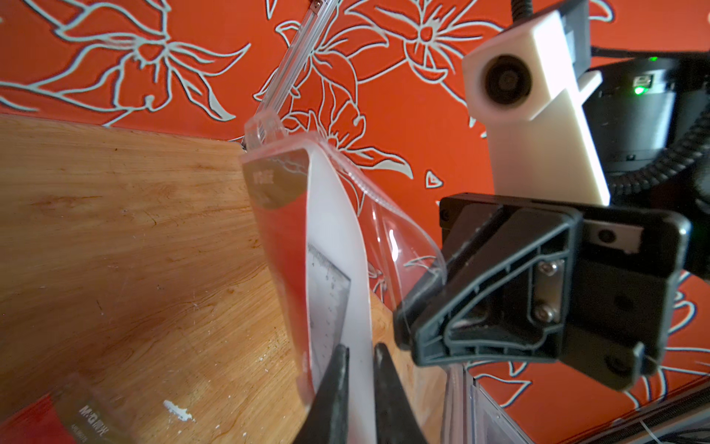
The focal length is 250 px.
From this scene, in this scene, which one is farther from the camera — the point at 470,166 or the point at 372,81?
the point at 372,81

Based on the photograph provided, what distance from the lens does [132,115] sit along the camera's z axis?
44.6cm

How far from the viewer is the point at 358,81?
58.3 cm

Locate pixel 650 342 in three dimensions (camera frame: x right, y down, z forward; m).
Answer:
(0.123, 0.050, 0.105)

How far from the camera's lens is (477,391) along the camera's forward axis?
1.806ft

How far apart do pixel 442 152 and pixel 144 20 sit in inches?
21.71

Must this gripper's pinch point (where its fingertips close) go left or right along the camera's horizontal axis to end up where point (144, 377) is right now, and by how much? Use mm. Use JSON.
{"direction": "left", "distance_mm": 199}

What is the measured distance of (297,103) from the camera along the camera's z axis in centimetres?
65.1

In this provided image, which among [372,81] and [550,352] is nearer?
[550,352]

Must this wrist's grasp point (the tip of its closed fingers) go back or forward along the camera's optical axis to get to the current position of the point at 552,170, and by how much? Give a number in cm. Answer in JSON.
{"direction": "forward", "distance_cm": 2.9}

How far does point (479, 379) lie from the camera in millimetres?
576

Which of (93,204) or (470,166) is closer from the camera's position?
(93,204)

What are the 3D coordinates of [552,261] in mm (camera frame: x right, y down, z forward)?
(84, 19, 108)

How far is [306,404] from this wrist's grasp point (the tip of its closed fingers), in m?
0.038

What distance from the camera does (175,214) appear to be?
374 mm

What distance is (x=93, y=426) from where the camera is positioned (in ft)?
0.612

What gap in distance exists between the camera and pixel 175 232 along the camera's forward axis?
35.3cm

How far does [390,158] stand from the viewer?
1.904 feet

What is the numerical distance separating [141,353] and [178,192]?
245 mm

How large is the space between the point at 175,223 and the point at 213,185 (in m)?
0.127

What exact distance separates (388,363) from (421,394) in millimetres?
442

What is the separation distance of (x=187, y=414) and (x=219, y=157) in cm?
45.5

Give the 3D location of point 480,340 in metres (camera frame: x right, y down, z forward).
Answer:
(0.051, 0.050, 0.105)

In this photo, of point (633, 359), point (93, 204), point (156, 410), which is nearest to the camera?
point (633, 359)

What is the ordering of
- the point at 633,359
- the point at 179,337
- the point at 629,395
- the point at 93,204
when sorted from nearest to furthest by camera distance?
1. the point at 633,359
2. the point at 179,337
3. the point at 93,204
4. the point at 629,395

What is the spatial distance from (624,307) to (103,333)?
38.1 centimetres

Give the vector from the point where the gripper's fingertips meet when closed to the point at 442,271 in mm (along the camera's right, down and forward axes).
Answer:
(34, -29, 7)
